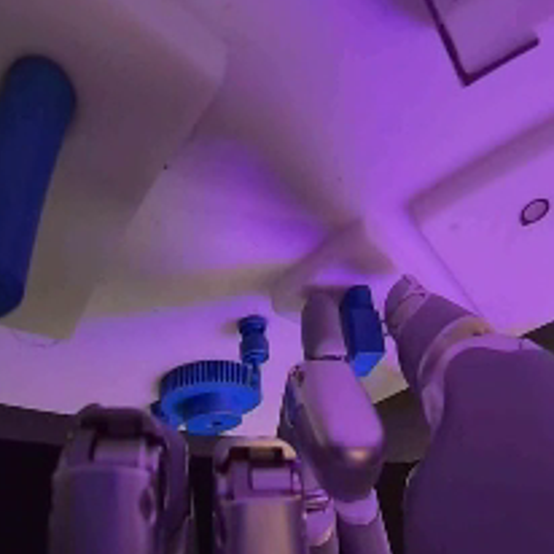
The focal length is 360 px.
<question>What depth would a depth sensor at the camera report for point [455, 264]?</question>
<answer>~0.135 meters.</answer>
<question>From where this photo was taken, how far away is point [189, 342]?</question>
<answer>~0.181 meters.</answer>
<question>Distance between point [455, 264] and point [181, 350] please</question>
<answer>~0.134 meters.</answer>
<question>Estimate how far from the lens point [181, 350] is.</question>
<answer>~0.185 meters.</answer>
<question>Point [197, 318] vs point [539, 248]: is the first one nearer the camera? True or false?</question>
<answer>False.</answer>
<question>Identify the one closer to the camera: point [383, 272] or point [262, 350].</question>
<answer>Point [383, 272].</answer>
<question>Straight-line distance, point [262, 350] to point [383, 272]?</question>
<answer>~0.061 meters.</answer>
